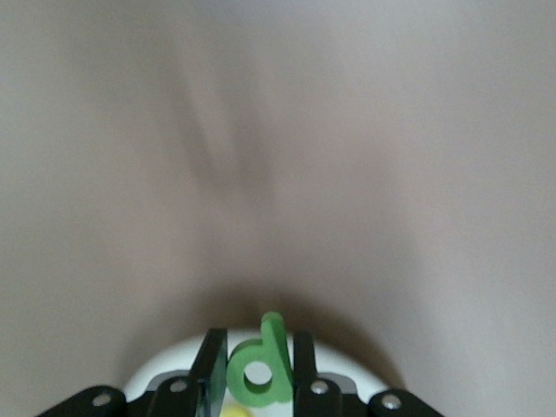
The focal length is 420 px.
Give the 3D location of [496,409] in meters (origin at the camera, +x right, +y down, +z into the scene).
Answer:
(0.128, 0.117, 0.241)

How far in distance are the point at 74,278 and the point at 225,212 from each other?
112mm

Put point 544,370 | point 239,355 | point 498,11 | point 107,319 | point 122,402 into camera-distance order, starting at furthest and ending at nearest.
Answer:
1. point 107,319
2. point 544,370
3. point 498,11
4. point 239,355
5. point 122,402

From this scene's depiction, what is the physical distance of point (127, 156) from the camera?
0.241 meters

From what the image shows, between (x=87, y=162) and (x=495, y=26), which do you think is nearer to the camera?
(x=495, y=26)

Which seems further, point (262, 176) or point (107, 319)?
point (107, 319)

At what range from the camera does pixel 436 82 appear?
7.92 inches

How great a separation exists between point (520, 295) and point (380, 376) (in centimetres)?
9.1

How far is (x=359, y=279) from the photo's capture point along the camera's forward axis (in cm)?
23.5

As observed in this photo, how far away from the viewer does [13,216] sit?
0.869 feet

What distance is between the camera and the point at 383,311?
0.778ft

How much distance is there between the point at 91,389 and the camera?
0.116 meters

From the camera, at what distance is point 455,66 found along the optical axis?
0.198 meters

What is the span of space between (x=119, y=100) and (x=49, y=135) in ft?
0.164

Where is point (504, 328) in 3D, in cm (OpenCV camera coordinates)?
(12.5, 6.6, 22.8)

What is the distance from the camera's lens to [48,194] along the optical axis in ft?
0.841

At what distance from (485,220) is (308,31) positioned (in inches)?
5.20

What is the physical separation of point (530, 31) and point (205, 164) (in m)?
0.173

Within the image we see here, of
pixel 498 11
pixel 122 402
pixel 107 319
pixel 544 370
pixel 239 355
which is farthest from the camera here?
pixel 107 319

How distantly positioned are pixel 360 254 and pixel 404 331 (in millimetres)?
53

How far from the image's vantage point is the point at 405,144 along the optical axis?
8.33 inches

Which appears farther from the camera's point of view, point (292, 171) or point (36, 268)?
point (36, 268)

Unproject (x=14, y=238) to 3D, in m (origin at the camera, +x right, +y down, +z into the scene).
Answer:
(-0.166, 0.019, 0.269)
